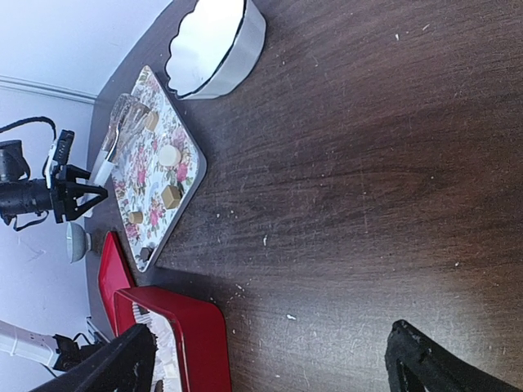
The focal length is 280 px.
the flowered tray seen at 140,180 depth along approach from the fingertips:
0.320m
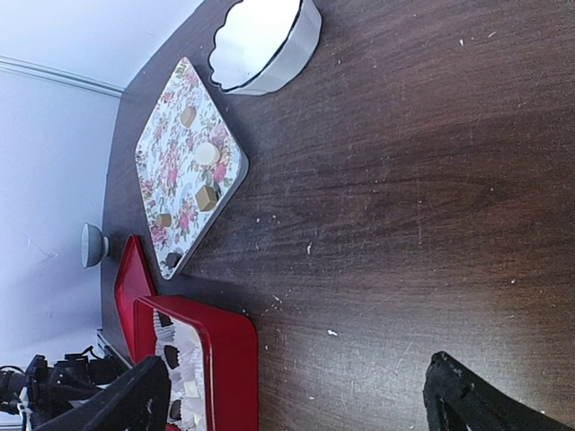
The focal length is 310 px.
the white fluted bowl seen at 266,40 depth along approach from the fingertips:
0.292m
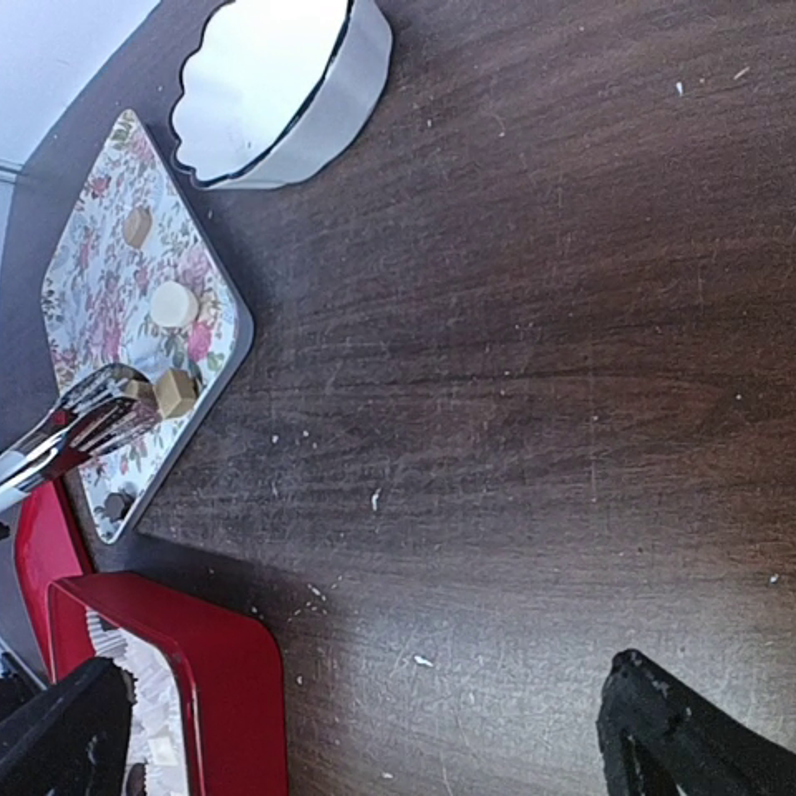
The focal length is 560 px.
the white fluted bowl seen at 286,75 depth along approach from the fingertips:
0.267m
